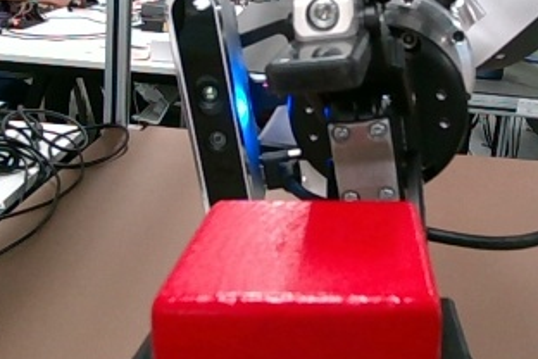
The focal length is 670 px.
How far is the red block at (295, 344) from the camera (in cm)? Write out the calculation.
Real size ≈ 4.6 cm
Edge pixels: (154, 344), (440, 344)
Size in the image = 440 - 154 = 286 px
Distance = focal length · real size / size in the image = 670 · 4.6 / 286 = 10.8 cm
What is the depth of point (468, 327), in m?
0.781
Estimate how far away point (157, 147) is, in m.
1.330
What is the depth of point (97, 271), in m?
0.833
